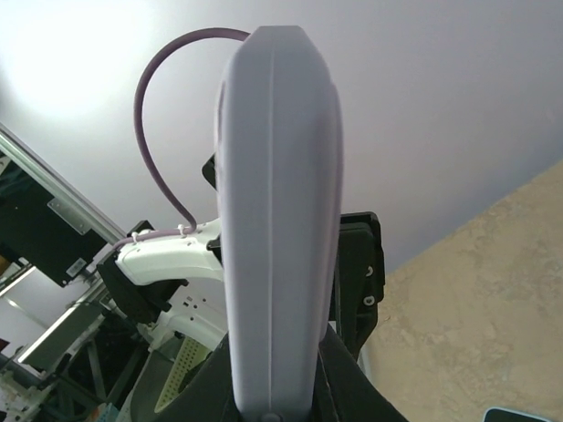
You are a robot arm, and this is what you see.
Operator: The spot at pixel (77, 369) — depth in inches? No need to be exact.
Robot: I'd say 124 inches.
Operator: I wonder if the spot at pixel (393, 66) is further away from the camera than the spot at pixel (508, 354). Answer yes or no.
Robot: Yes
Operator: How far would I have to move to get from the spot at pixel (371, 207) to the spot at pixel (91, 39) in a straight line in inches? No need to be exact.
Robot: Best guess: 26 inches.
